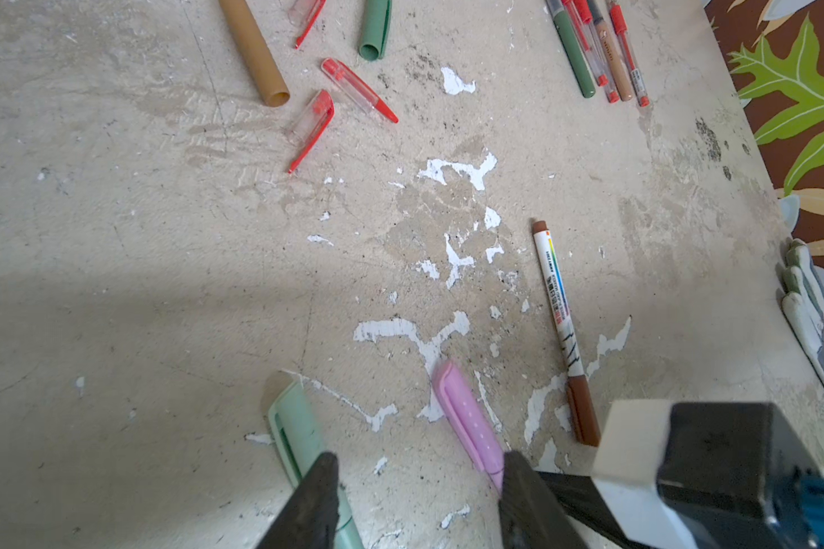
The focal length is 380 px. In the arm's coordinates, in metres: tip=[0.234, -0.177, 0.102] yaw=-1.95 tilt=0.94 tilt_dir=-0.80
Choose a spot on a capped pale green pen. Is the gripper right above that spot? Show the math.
Capped pale green pen: at (300, 436)
Where the gripper would land: (322, 448)
Gap right in the image ≈ -0.013 m
Gap up in the image ≈ 0.005 m
Image right, in the arm's axes = (cos(yaw), sin(yaw)) = (cos(-1.95), sin(-1.95)) = (-0.370, -0.929)
Image up, in the arm's axes = (-sin(yaw), cos(yaw)) = (0.929, -0.370)
Move = gap right × image right + gap up × image up = -0.013 × (-0.370, -0.929) + 0.005 × (0.929, -0.370) = (0.009, 0.010) m
Target = tip + move = (0.234, -0.177) + (0.009, 0.010) = (0.243, -0.167) m
Distance to move = √(0.009² + 0.010²) = 0.013 m
Lined up (within 0.02 m)? 0.013 < 0.02, so yes
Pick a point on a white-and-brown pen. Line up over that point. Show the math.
White-and-brown pen: at (558, 301)
Where the gripper would land: (322, 448)
Gap right in the image ≈ 0.148 m
Gap up in the image ≈ 0.079 m
Image right, in the arm's axes = (cos(yaw), sin(yaw)) = (cos(-1.95), sin(-1.95)) = (-0.370, -0.929)
Image up, in the arm's axes = (-sin(yaw), cos(yaw)) = (0.929, -0.370)
Move = gap right × image right + gap up × image up = 0.148 × (-0.370, -0.929) + 0.079 × (0.929, -0.370) = (0.019, -0.167) m
Target = tip + move = (0.234, -0.177) + (0.019, -0.167) = (0.253, -0.344) m
Distance to move = √(0.019² + (-0.167)²) = 0.168 m
Lined up before moving (within 0.02 m)? 0.168 ≥ 0.02, so no
